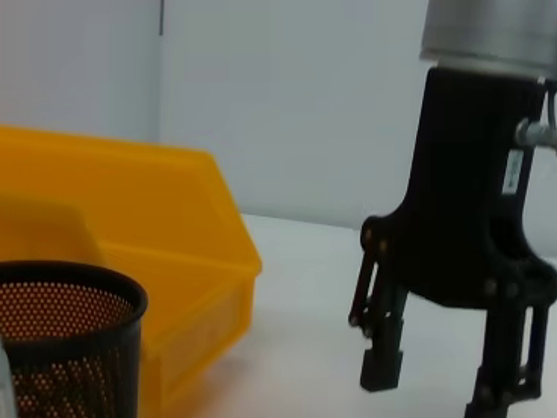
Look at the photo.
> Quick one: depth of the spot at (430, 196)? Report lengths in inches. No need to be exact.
About 14in from the camera.
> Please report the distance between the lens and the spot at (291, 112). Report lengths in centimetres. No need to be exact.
Close to 84cm.
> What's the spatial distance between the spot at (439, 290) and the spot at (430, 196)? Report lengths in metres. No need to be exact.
~0.04m
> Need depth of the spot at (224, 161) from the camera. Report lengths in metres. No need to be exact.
I'd say 0.87m.
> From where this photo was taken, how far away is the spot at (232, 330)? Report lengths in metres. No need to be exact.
The camera is 0.49m from the spot at (232, 330).
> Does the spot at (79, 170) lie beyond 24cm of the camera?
Yes
